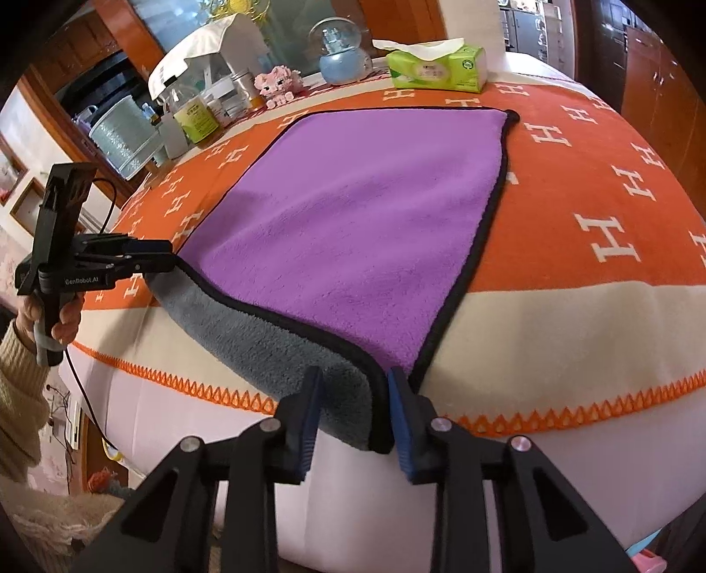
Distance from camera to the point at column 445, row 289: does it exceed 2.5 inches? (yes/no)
yes
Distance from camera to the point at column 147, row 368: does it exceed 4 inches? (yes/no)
yes
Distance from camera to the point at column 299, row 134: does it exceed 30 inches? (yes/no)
no
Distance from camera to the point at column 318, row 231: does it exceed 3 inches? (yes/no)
yes
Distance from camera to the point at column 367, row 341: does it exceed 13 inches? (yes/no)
no
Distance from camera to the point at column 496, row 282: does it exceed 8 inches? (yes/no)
no
